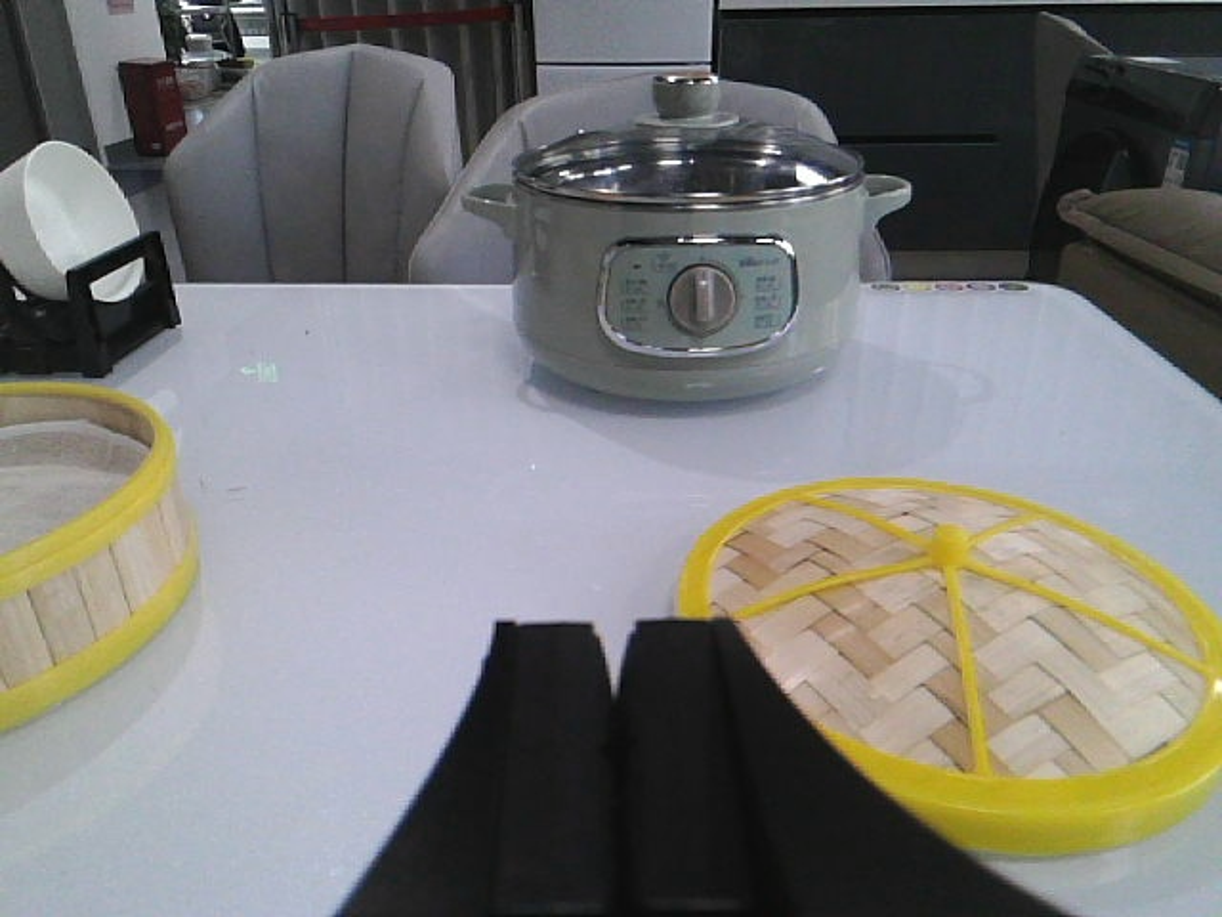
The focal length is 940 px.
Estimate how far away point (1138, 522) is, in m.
0.491
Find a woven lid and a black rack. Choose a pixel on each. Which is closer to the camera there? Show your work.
Woven lid: at (990, 650), depth ≈ 34.7 cm
Black rack: at (83, 335), depth ≈ 66.9 cm
Depths: 34.7 < 66.9
Answer: woven lid
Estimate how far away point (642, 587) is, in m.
0.442
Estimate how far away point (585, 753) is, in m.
0.091
